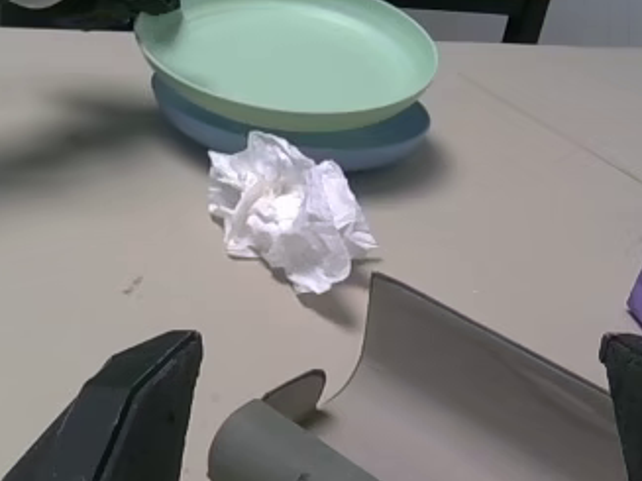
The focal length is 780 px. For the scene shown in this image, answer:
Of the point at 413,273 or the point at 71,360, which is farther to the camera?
the point at 413,273

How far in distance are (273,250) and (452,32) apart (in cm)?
150.8

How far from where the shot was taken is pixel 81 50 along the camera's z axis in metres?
0.64

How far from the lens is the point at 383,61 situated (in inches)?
20.97

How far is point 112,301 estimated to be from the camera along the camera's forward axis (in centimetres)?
33.6

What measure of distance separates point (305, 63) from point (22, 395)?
316 mm

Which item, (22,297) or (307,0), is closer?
(22,297)

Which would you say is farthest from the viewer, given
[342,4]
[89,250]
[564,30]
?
[564,30]

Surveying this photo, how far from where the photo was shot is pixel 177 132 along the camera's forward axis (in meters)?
0.52

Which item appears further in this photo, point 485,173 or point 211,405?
point 485,173

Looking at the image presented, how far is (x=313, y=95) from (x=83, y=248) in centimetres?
19.0

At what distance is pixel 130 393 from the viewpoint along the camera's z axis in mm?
97

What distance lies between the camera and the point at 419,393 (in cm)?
29.3

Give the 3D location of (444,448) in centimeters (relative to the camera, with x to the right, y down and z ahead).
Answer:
(4.6, 7.7, 28.5)

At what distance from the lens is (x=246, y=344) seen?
1.072 ft

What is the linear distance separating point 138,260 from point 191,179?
0.10 meters

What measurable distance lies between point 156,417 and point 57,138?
40.5cm

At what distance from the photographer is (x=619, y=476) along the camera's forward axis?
257mm

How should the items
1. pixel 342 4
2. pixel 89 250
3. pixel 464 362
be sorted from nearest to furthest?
1. pixel 464 362
2. pixel 89 250
3. pixel 342 4

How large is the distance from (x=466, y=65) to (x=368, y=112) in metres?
0.39

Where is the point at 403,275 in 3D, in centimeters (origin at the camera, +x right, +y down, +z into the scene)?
(4.3, 1.8, 40.1)

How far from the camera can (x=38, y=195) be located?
16.06 inches

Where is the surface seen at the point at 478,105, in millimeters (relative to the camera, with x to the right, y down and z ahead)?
(138, -118, 693)
